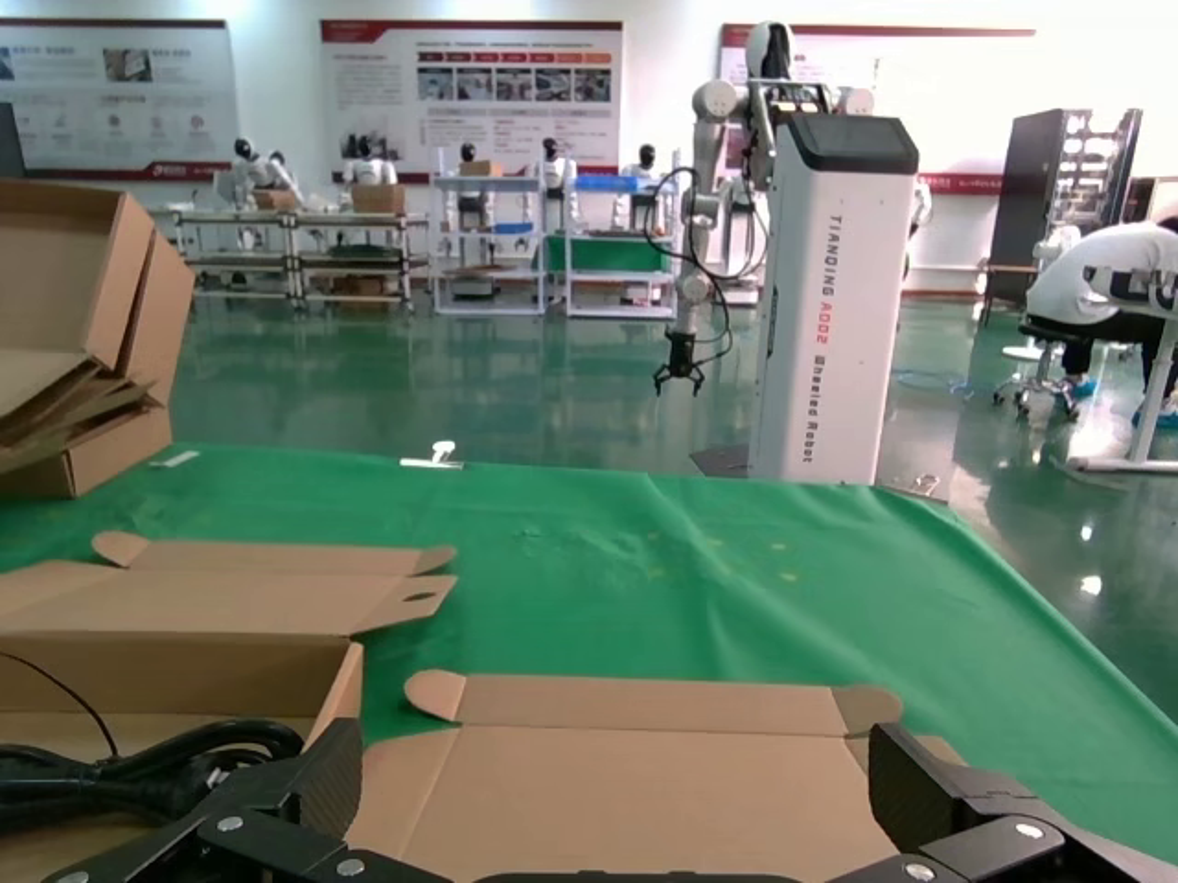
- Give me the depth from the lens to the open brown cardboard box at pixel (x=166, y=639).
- 17.0 inches
